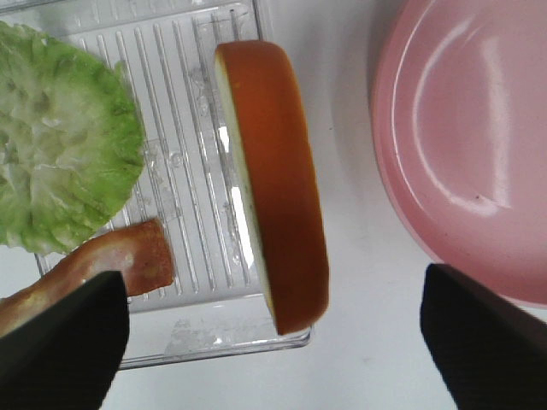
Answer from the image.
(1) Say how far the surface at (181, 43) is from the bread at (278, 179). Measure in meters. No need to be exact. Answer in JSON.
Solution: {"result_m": 0.16}
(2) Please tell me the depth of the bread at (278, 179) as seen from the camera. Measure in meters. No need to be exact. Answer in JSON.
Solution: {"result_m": 0.11}
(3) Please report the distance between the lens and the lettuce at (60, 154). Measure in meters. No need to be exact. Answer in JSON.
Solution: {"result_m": 0.23}
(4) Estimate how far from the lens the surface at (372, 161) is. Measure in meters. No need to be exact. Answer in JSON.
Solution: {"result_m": 0.25}
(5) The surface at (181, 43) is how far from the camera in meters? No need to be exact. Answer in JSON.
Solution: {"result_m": 0.24}
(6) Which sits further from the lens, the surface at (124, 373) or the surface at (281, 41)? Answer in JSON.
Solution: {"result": "surface at (124, 373)"}
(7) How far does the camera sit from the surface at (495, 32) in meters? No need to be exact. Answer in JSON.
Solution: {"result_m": 0.23}
